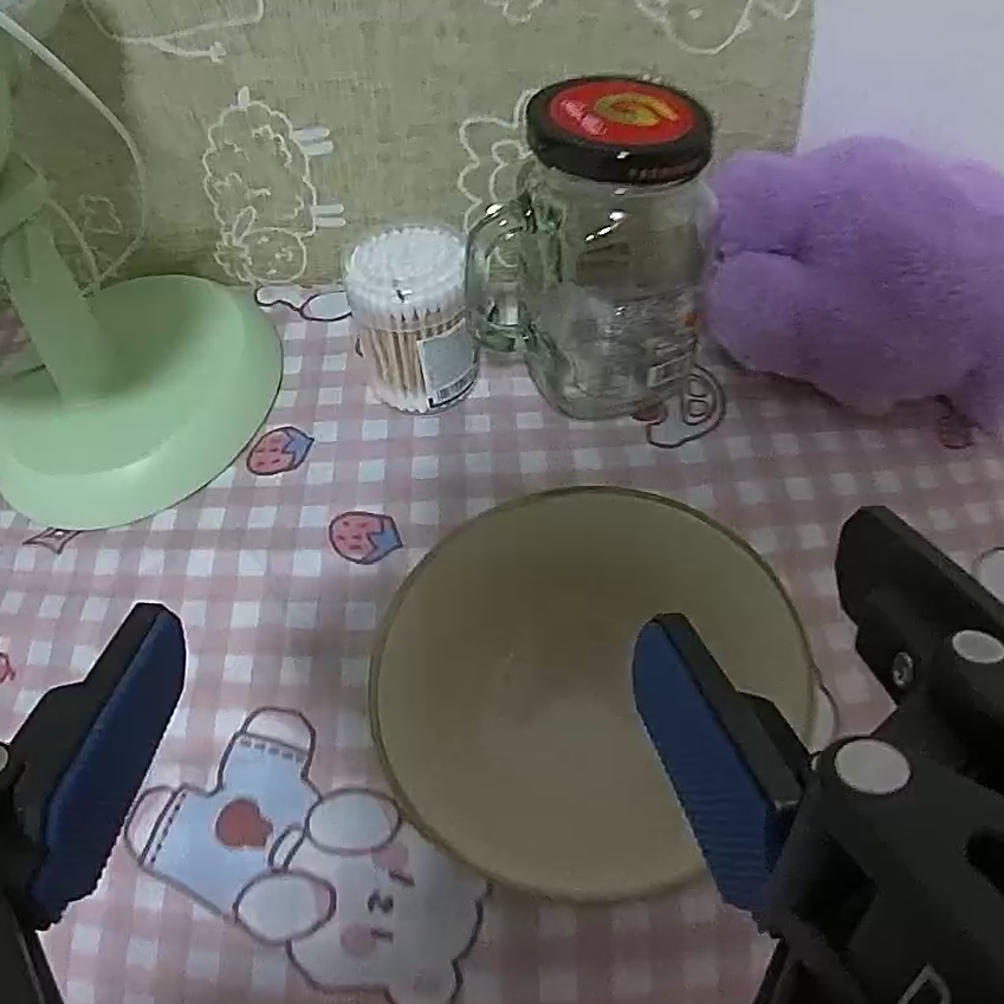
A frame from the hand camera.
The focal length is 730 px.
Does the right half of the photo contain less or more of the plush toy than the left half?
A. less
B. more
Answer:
B.
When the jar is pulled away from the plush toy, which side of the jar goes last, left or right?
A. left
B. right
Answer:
B.
